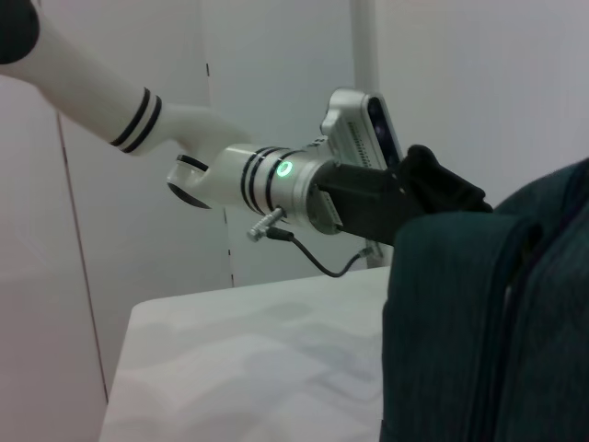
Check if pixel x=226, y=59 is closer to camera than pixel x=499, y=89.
nope
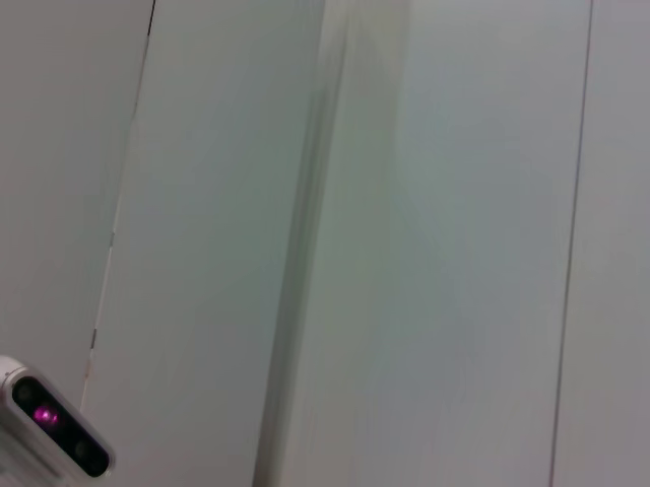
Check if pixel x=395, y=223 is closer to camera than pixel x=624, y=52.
nope
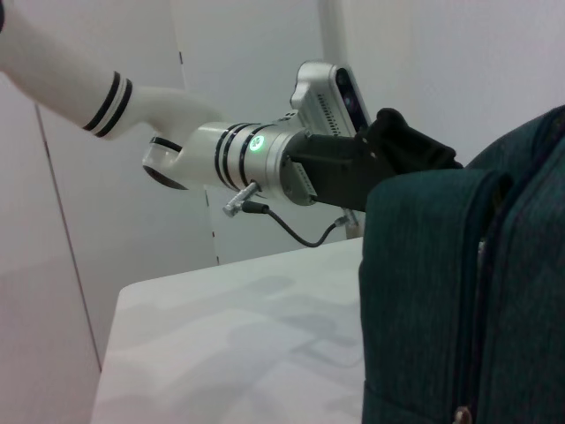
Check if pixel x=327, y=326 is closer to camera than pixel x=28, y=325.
yep
